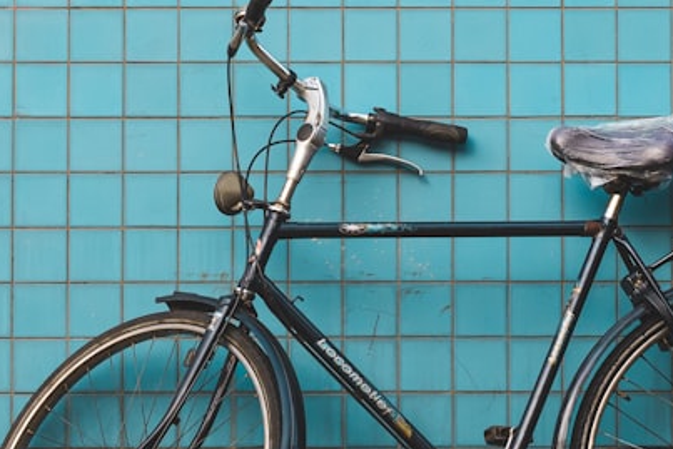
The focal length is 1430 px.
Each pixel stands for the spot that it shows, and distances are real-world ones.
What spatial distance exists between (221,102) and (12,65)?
577 mm

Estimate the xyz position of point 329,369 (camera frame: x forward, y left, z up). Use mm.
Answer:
(3606, 18, -365)

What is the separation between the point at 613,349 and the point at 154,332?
3.81 feet

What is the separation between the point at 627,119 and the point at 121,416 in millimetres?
1577

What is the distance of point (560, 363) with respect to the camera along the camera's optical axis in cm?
372

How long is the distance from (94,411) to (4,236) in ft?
1.75

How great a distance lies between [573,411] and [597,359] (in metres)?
0.15

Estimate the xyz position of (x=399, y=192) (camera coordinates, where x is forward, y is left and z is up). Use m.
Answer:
(3.91, -0.17, 0.09)

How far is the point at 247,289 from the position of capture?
3566 millimetres

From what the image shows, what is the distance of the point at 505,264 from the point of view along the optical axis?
392cm

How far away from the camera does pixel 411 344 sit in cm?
390

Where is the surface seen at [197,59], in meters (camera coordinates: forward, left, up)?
(3.88, 0.38, 0.45)

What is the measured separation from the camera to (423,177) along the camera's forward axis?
391cm

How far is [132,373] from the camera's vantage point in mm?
3848

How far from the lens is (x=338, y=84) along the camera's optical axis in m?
3.90

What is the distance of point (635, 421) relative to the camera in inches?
155

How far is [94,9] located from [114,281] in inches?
29.2

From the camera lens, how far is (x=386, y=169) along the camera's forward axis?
3908 mm
